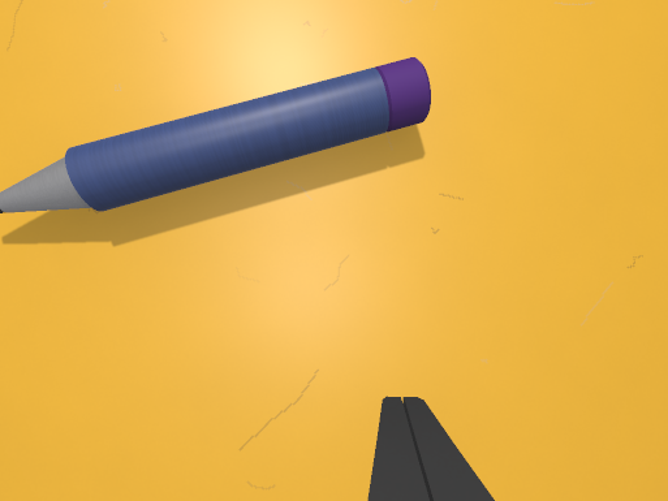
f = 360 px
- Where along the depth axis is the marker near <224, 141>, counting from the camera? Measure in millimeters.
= 98
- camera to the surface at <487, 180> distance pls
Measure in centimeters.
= 11.9
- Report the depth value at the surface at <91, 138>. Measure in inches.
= 4.5
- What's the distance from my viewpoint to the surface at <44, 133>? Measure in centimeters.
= 11.5
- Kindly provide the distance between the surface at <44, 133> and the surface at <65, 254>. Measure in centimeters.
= 4.0
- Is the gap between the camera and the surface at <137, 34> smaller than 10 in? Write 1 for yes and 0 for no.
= 1
